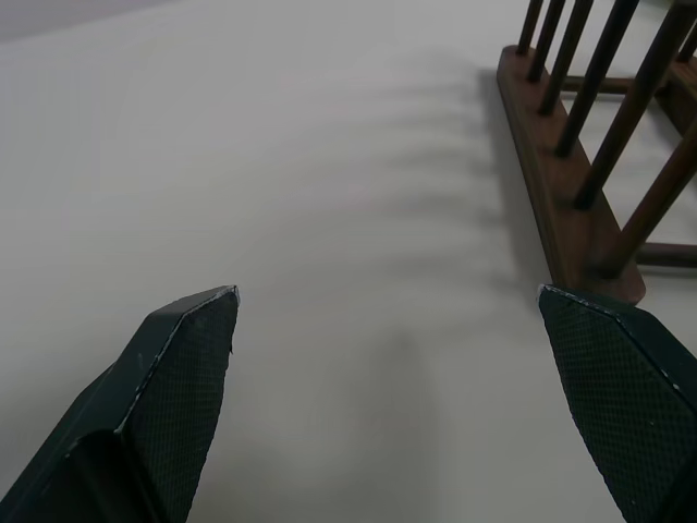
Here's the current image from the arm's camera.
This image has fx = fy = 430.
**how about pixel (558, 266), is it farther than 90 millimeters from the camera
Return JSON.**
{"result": true}

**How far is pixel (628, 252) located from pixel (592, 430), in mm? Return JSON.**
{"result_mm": 89}

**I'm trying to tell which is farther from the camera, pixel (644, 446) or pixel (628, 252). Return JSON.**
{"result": "pixel (628, 252)"}

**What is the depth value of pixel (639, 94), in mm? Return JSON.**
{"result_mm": 139}

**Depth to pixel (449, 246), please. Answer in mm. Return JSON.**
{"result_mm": 182}

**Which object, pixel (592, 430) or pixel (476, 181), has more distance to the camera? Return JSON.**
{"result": "pixel (476, 181)"}

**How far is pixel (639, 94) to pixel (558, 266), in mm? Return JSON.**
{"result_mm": 64}

